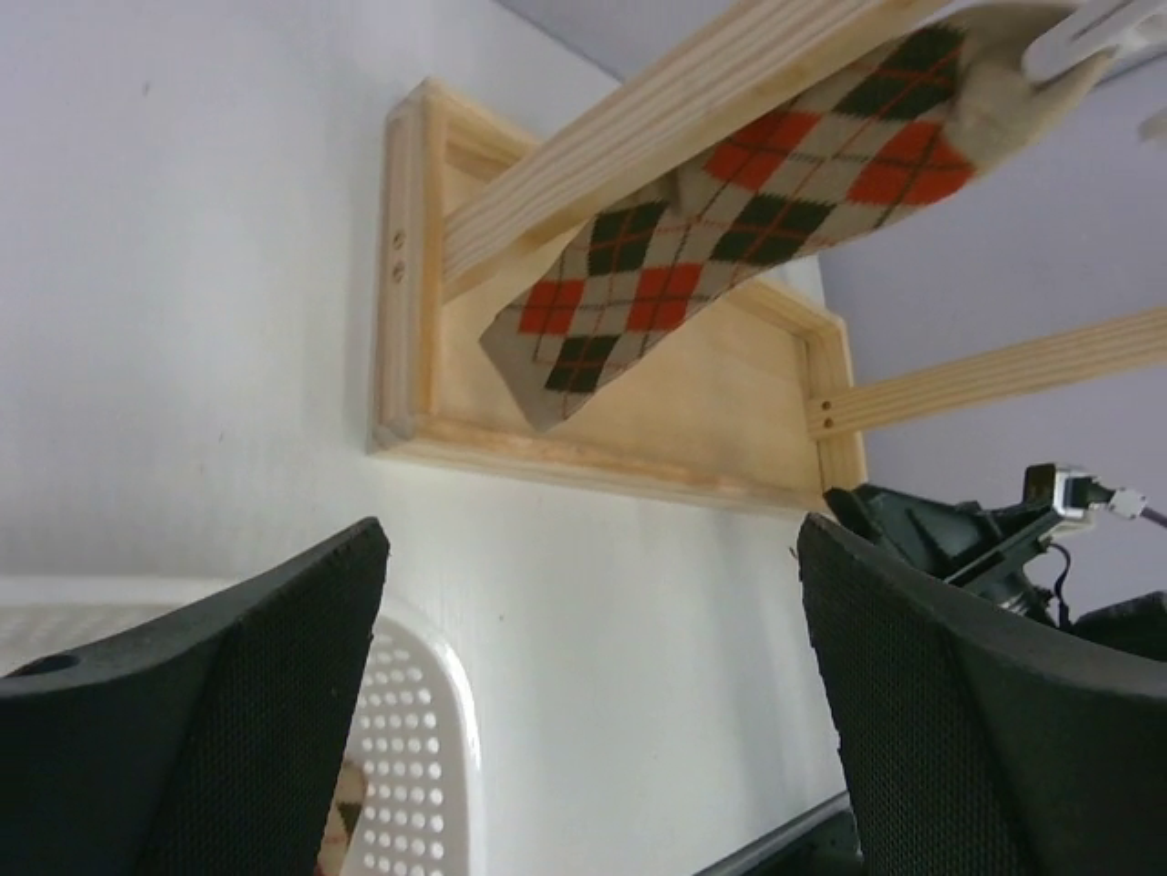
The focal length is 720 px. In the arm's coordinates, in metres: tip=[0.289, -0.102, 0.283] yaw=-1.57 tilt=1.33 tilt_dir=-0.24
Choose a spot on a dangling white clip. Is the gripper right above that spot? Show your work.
Dangling white clip: pixel (1080, 37)
Where the gripper would land: (182, 625)
Error right in the image: about 0.124 m
Error up in the image: about 0.161 m
Image right, in the arm's axes = (cos(yaw), sin(yaw)) = (cos(-1.57), sin(-1.57)) = (0.001, -1.000)
Image up, in the arm's axes = (-sin(yaw), cos(yaw)) = (1.000, 0.001)
Move = error right * image right + error up * image up = 0.124 * (0.001, -1.000) + 0.161 * (1.000, 0.001) = (0.161, -0.124) m
Target = tip + move = (0.289, -0.102) + (0.161, -0.124) = (0.450, -0.226) m
Length of the move = sqrt(0.161^2 + (-0.124)^2) = 0.203 m
Lined up (within 0.02 m)? 0.203 >= 0.02, so no
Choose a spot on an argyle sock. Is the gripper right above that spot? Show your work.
Argyle sock: pixel (925, 114)
Where the gripper would land: (182, 625)
Error right in the image: about 0.121 m
Error up in the image: about 0.162 m
Image right, in the arm's axes = (cos(yaw), sin(yaw)) = (cos(-1.57), sin(-1.57)) = (0.001, -1.000)
Image up, in the arm's axes = (-sin(yaw), cos(yaw)) = (1.000, 0.001)
Move = error right * image right + error up * image up = 0.121 * (0.001, -1.000) + 0.162 * (1.000, 0.001) = (0.162, -0.121) m
Target = tip + move = (0.289, -0.102) + (0.162, -0.121) = (0.451, -0.223) m
Length of the move = sqrt(0.162^2 + (-0.121)^2) = 0.202 m
Lined up (within 0.02 m)? 0.202 >= 0.02, so no
